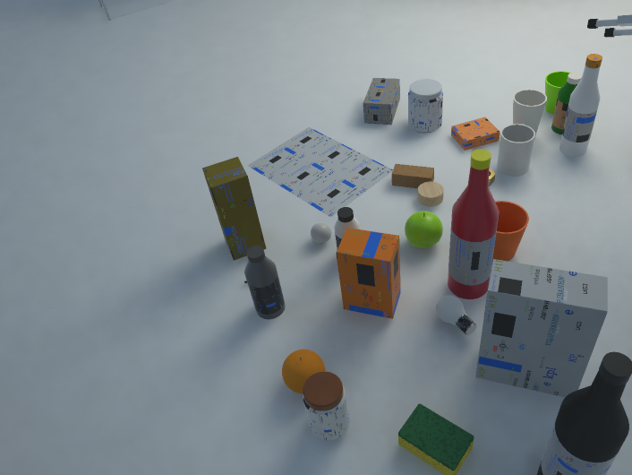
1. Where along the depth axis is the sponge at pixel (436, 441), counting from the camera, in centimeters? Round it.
83 centimeters.
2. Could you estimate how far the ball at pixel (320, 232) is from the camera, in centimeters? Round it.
117 centimeters.
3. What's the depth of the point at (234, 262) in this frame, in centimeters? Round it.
119 centimeters.
